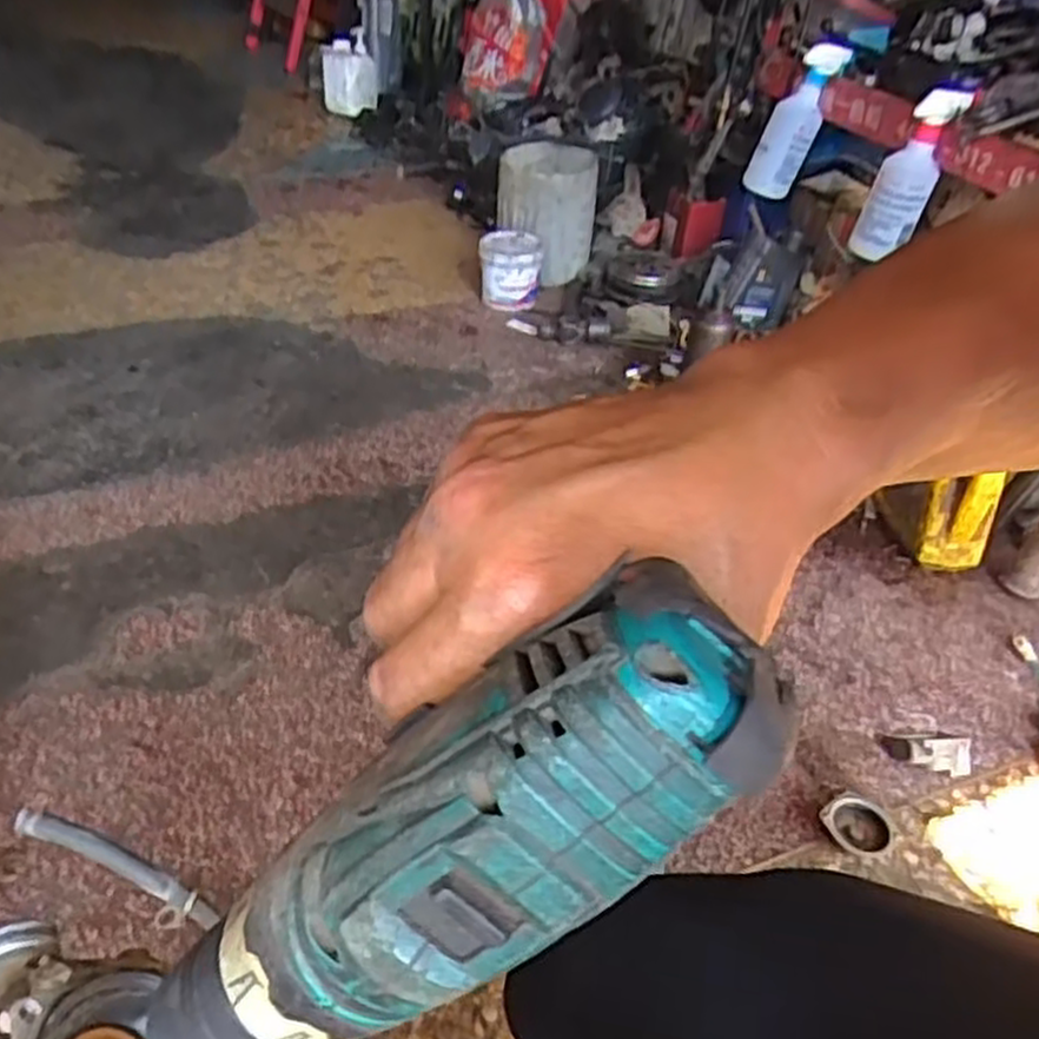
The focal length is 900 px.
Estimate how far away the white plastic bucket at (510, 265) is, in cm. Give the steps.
Edges: (510, 229), (510, 312)
Physical size ~ 15.2 cm
Size in the image = 312 - 229 = 83 px
Depth = focal length * physical size / size in the image = 900 * 15.2 / 83 = 164.8 cm
